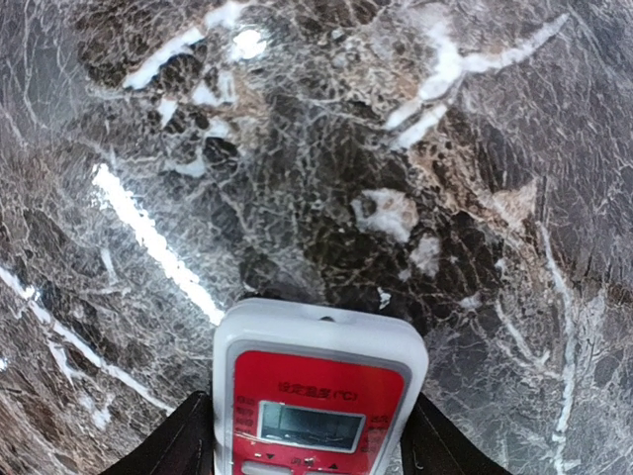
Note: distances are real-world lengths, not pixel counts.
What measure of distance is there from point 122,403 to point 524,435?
15.5 centimetres

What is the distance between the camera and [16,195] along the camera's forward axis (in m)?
0.089

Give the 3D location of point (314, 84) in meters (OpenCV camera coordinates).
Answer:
(0.002, -0.037, 0.076)

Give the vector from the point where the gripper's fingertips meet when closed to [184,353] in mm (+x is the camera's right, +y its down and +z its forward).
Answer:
(-38, -16, 3)

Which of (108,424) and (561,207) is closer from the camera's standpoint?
(561,207)

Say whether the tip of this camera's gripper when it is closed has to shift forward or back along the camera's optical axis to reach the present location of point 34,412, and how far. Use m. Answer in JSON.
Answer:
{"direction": "forward", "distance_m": 0.022}

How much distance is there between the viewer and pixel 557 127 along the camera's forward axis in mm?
73

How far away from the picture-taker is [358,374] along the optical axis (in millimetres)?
74

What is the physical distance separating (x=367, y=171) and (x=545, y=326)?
0.246ft

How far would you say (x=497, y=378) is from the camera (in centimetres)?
9.2

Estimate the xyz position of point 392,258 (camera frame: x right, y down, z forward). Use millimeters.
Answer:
(22, 5, 85)

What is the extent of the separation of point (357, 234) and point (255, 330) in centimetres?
3.4

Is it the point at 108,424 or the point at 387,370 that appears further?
the point at 108,424

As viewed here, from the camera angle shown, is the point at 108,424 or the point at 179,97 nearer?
the point at 179,97

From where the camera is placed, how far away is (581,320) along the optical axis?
85mm

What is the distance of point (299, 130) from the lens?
79 millimetres

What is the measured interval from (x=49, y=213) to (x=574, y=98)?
165mm

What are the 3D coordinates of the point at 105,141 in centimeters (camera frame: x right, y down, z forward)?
(-5.8, -2.8, 8.2)

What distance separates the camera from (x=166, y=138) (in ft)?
0.267

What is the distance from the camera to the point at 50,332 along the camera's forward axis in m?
0.101

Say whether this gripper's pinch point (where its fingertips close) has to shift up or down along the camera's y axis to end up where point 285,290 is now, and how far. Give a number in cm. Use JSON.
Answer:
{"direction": "up", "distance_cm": 3.8}

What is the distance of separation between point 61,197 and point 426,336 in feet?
0.390

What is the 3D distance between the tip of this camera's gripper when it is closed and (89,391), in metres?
0.088

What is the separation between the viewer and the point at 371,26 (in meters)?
0.071
